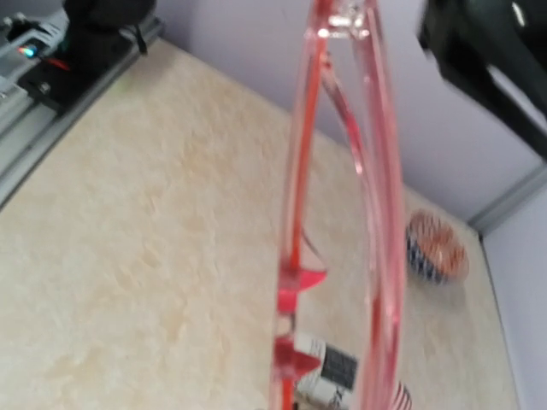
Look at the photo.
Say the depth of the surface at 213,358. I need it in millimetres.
The surface at 213,358 sits about 373 mm away.
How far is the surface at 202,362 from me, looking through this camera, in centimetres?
It's 36.5 cm away.
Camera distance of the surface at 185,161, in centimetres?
The surface at 185,161 sits about 51.1 cm away.
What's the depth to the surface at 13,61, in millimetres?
Its depth is about 457 mm.
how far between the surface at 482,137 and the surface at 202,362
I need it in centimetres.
64.9 cm
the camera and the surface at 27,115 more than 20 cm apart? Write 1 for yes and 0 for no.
1
